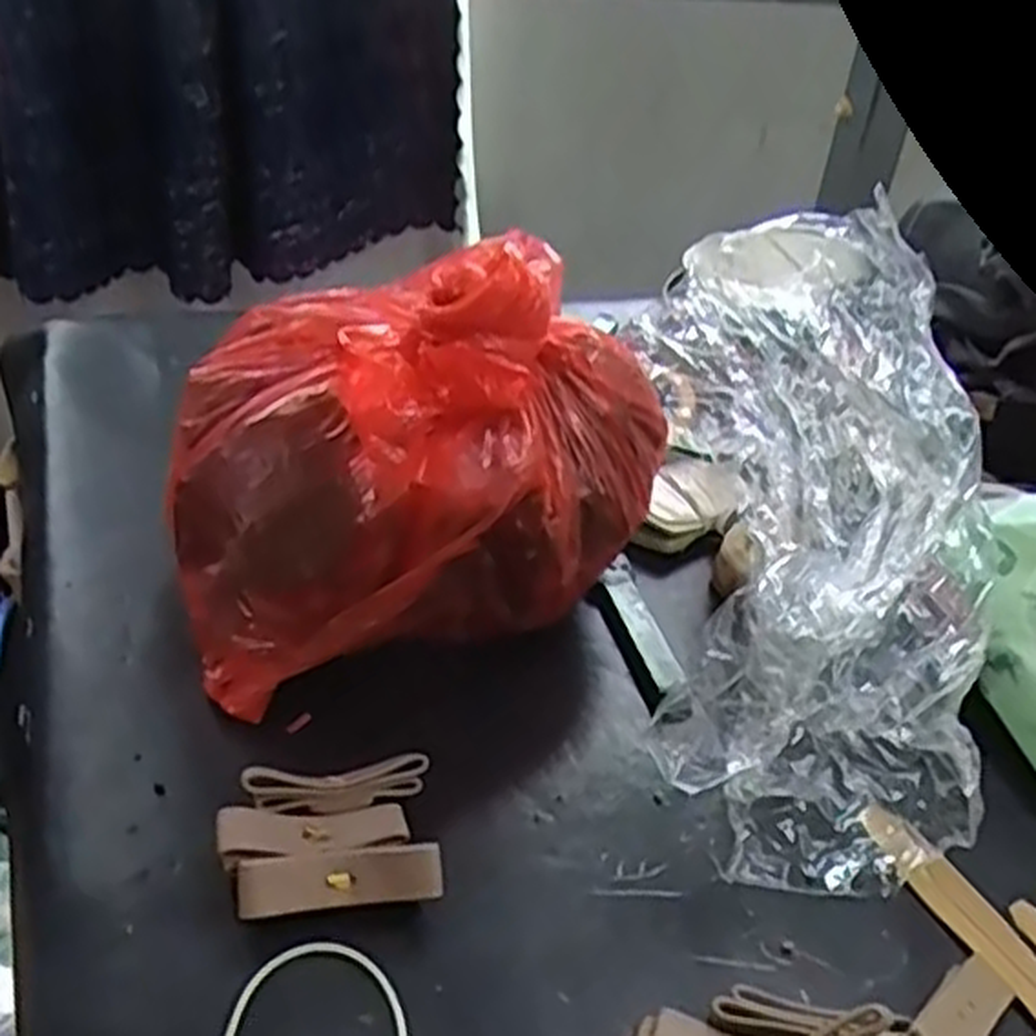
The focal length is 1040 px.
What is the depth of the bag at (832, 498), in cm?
47.8
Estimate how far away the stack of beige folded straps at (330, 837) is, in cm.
36.7
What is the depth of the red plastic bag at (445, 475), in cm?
45.7
